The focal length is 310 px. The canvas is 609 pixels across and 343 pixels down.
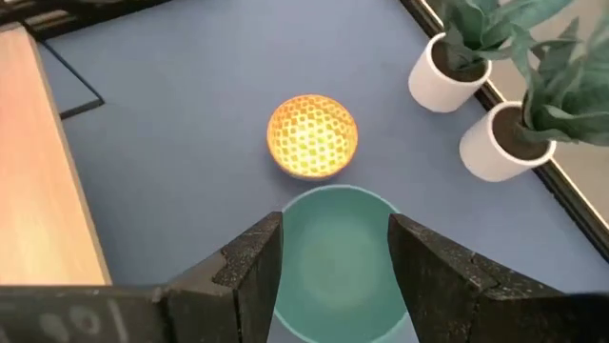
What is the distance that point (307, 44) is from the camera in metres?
0.537

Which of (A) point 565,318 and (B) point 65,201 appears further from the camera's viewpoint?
(B) point 65,201

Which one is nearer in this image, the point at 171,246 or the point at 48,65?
the point at 171,246

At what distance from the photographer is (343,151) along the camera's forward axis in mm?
400

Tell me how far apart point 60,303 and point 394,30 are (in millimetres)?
630

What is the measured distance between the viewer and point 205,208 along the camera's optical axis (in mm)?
418

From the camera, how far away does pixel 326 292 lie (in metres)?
0.338

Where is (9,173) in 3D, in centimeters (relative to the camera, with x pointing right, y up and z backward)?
(-26.7, -0.1, -27.0)

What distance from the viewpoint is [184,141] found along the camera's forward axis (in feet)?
1.483

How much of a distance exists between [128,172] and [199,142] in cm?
10.6

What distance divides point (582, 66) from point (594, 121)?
7.6cm

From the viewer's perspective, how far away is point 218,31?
0.533m

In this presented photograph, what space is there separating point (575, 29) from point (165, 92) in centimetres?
52.9

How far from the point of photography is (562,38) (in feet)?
1.046

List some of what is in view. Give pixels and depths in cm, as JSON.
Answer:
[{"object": "green bowl", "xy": [333, 249], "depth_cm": 35.3}]

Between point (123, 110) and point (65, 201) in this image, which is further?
point (123, 110)

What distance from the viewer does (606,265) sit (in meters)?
0.428

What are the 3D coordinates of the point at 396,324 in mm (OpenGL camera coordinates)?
(80, -135, -271)
